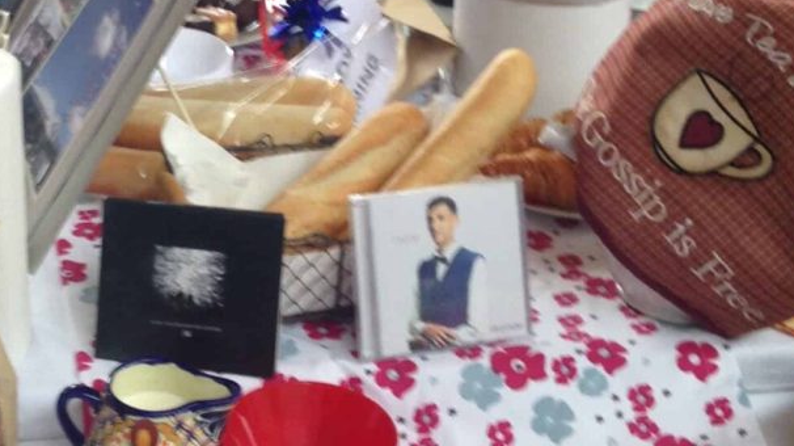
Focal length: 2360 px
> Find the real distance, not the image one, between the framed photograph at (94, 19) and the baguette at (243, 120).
Measured point to point, the framed photograph at (94, 19) and the baguette at (243, 120) are 0.20 m apart.
